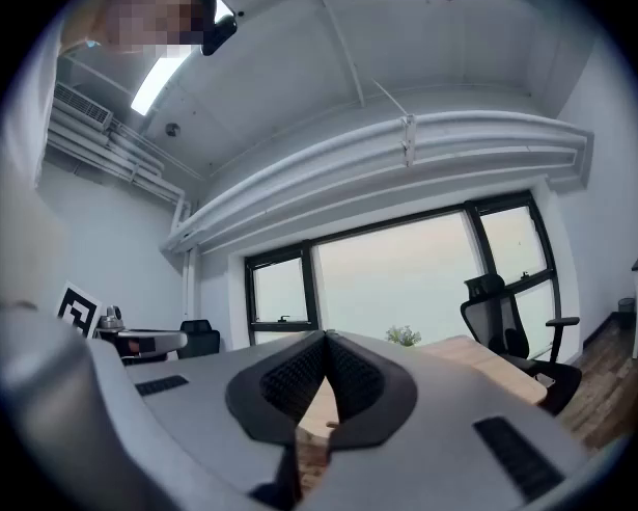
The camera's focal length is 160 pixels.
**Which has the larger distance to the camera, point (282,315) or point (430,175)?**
point (282,315)

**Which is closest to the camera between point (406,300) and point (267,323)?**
point (406,300)

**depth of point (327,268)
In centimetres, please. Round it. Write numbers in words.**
one hundred sixty-one centimetres

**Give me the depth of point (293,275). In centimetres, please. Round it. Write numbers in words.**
one hundred seventy-two centimetres

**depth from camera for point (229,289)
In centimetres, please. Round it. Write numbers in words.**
one hundred sixty-seven centimetres

